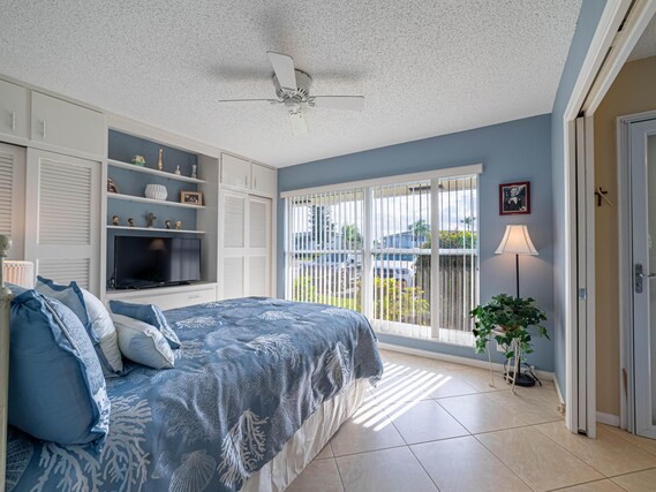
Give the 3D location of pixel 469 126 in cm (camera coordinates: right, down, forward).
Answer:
(151, -127, 331)

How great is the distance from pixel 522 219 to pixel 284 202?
10.6ft

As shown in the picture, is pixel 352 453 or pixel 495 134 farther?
pixel 495 134

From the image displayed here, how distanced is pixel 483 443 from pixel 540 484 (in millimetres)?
386

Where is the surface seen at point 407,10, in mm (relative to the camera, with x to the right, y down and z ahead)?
(444, -1307, 1738)

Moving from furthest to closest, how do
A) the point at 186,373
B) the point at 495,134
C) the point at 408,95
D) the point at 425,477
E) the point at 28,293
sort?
the point at 495,134 > the point at 408,95 > the point at 425,477 > the point at 186,373 > the point at 28,293

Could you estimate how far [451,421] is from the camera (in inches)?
88.9

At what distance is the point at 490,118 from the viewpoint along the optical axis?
3108 millimetres

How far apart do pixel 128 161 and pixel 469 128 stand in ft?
12.5

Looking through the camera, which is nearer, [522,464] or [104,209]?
[522,464]

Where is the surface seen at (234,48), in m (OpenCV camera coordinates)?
(-0.61, -1.30, 2.09)

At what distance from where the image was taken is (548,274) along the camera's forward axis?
116 inches

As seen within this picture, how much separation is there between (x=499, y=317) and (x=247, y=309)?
2.12 m

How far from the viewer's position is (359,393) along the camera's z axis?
8.02 ft

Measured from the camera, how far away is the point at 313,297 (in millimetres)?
4596

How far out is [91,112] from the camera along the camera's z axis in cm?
293

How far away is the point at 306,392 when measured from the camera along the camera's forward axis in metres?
1.75

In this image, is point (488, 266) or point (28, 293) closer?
point (28, 293)

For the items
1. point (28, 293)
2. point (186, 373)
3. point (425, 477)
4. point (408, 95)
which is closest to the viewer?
point (28, 293)

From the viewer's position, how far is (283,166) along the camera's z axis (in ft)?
16.1

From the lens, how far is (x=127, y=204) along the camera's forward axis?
3.59 metres

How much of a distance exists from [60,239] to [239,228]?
78.3 inches

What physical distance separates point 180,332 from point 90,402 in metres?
1.03
